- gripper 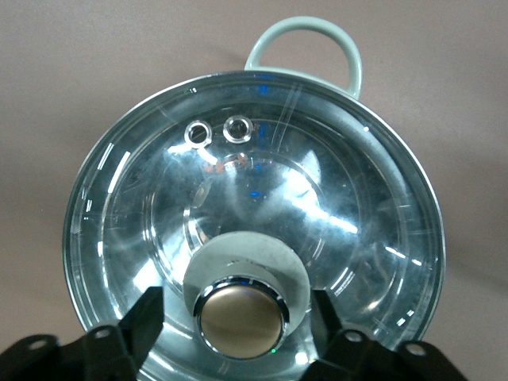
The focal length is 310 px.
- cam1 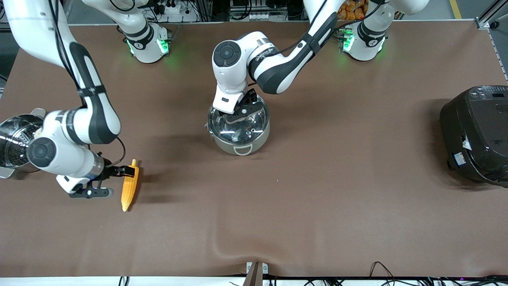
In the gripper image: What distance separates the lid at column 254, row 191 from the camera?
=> 200 millimetres
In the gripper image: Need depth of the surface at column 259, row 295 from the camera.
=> 135 millimetres
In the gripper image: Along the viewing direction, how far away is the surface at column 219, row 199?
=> 201 millimetres
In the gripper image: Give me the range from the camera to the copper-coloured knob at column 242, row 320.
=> 137 millimetres
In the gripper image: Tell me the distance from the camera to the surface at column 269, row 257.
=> 153 millimetres
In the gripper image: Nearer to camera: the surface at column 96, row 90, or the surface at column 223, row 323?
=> the surface at column 223, row 323
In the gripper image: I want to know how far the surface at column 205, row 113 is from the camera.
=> 180 millimetres
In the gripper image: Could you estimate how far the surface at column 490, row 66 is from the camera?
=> 291 millimetres
